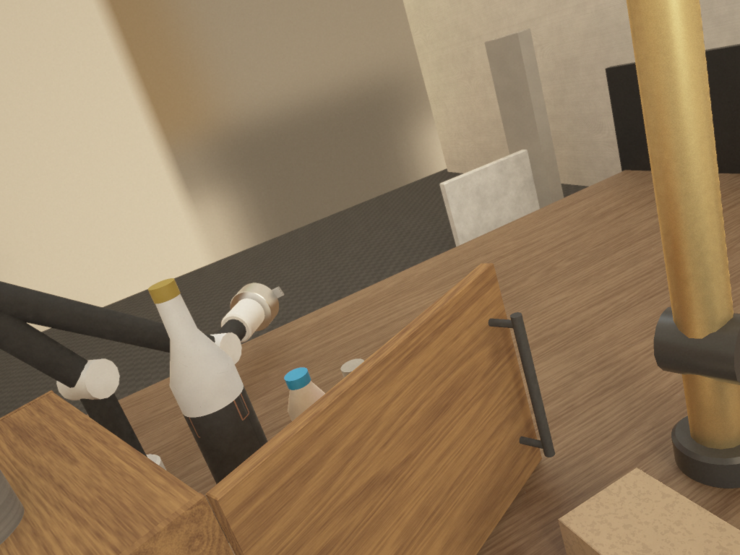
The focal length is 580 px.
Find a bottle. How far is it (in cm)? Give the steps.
Pixel: (207, 388)
Edges: (171, 390), (232, 361)
Size in the image = √((232 − 171)² + (390 − 361)²) = 68 px
Physical size ≈ 7.4 cm
Depth = focal length × physical size ÷ size in the image = 580 × 7.4 ÷ 68 = 63.1 cm
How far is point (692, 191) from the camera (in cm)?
46.0
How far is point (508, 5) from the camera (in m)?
3.687
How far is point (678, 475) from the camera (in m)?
0.573
